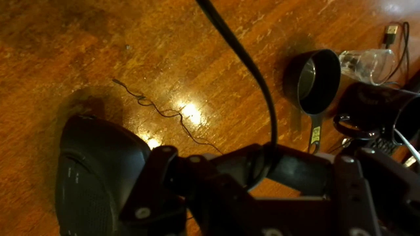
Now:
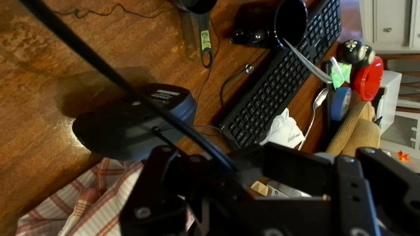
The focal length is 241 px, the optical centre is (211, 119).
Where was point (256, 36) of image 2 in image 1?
[371, 134]
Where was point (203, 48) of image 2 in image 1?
[312, 141]
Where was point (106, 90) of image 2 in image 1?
hidden
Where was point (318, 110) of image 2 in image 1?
[407, 169]
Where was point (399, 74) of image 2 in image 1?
out of view
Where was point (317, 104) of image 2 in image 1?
[408, 165]
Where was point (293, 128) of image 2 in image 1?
hidden
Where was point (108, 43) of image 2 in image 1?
[228, 142]
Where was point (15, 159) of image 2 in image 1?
out of view
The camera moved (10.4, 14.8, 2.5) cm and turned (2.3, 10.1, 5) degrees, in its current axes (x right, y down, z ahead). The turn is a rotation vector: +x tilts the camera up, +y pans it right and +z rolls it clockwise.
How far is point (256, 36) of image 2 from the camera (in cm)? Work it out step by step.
Match in image 1: (371, 134)
Lens distortion: small
Corrected for the turn = (371, 134) rotated by (-2.3, -10.1, -5) degrees = (317, 131)
Parallax in y = 131 - 36 = 95 px
Pixels from centre = 131 - 119 = 12 px
Depth = (focal length · move down - pixels from centre · move ahead) / parallax = (241 · 14.8 - 12 · 2.5) / 95 = (3566.8 - 30) / 95 = 3536.8 / 95 = 37.2 cm
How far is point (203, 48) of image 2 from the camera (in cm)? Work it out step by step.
Match in image 1: (312, 141)
Lens distortion: small
Corrected for the turn = (312, 141) rotated by (-2.3, -10.1, -5) degrees = (267, 143)
Parallax in y = 143 - 48 = 95 px
Pixels from centre = 143 - 119 = 24 px
Depth = (focal length · move down - pixels from centre · move ahead) / parallax = (241 · 14.8 - 24 · 2.5) / 95 = (3566.8 - 60) / 95 = 3506.8 / 95 = 36.9 cm
